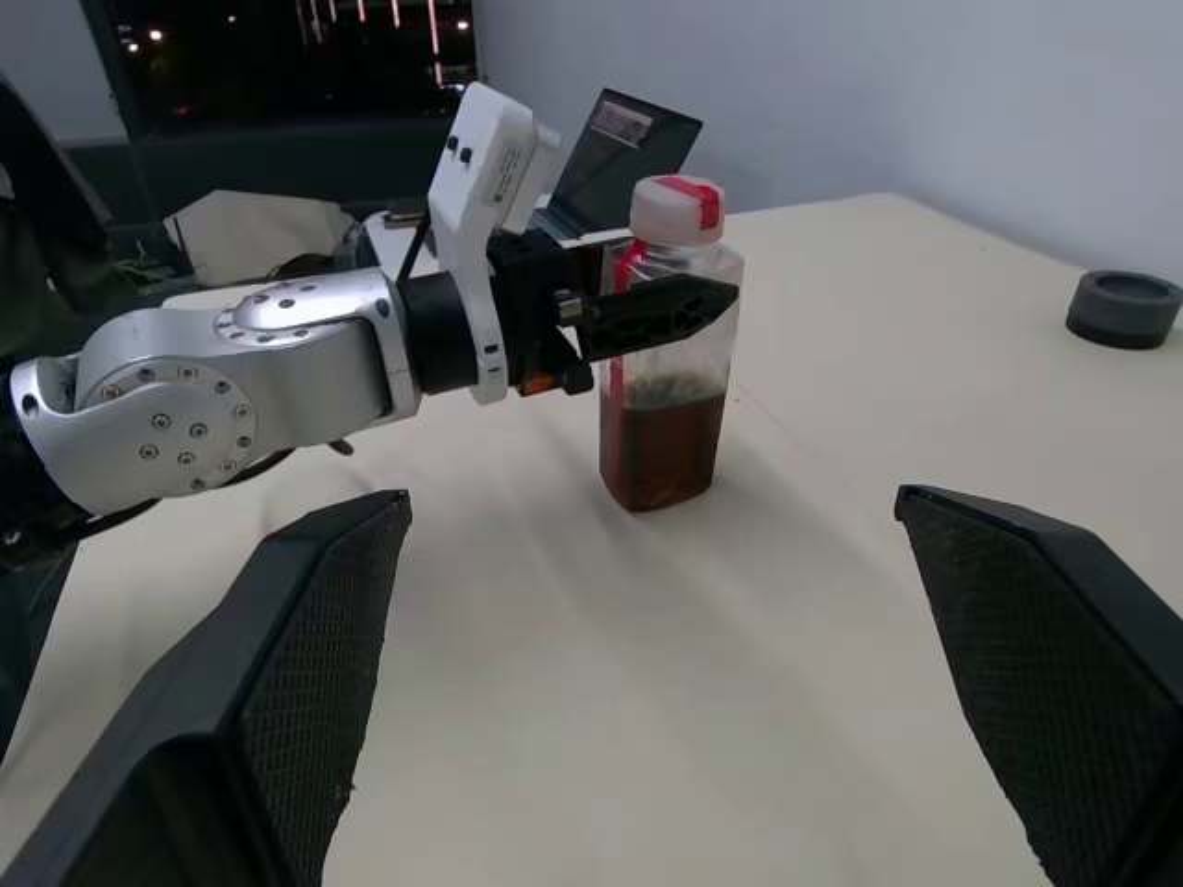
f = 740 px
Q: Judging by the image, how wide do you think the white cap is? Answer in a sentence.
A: I'd put it at 1.5 inches.
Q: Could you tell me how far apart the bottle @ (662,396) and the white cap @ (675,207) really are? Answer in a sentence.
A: The distance is about 3.4 inches.
